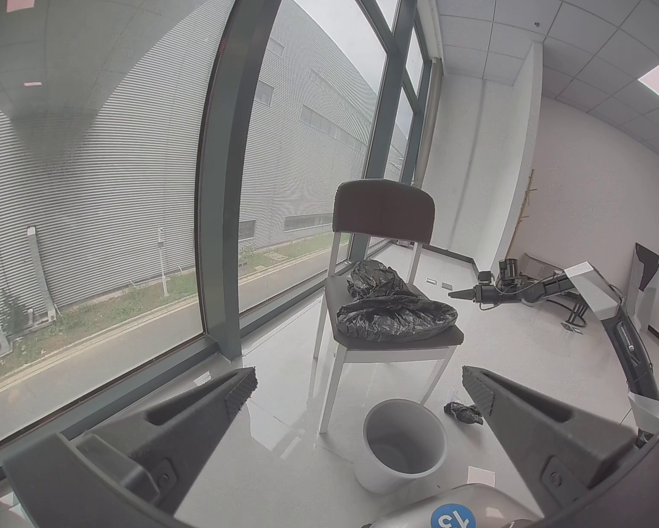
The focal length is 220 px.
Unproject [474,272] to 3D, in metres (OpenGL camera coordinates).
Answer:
(1.960, -0.128, -2.645)

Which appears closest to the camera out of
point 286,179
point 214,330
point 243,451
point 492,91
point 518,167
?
point 243,451

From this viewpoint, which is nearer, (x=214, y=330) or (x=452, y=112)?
(x=214, y=330)

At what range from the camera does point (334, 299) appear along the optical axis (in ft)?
2.09

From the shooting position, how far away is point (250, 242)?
1.00 metres

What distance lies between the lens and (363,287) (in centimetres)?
62.2

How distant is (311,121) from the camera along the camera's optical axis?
1.07 m

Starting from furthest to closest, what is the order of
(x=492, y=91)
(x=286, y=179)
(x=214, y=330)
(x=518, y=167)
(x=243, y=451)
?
(x=492, y=91) → (x=518, y=167) → (x=286, y=179) → (x=214, y=330) → (x=243, y=451)

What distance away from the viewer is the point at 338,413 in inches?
28.46

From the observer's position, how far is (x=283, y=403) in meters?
0.73

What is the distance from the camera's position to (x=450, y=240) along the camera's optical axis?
3.15 metres

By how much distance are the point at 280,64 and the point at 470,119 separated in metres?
3.22

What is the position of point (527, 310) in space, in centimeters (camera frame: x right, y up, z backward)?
(203.4, -49.7, -174.2)

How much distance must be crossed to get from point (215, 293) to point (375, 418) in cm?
67.6

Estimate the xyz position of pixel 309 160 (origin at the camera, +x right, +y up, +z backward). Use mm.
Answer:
(-119, 572, -1170)

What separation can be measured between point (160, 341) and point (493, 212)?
3432 mm

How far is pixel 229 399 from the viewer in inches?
2.96

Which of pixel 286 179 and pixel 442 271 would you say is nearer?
pixel 286 179

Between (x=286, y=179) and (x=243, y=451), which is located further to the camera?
(x=286, y=179)

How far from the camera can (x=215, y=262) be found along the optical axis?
73.0cm

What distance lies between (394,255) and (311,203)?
1.72 m

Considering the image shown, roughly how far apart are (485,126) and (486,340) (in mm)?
3107

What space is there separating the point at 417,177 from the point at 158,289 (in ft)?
10.59
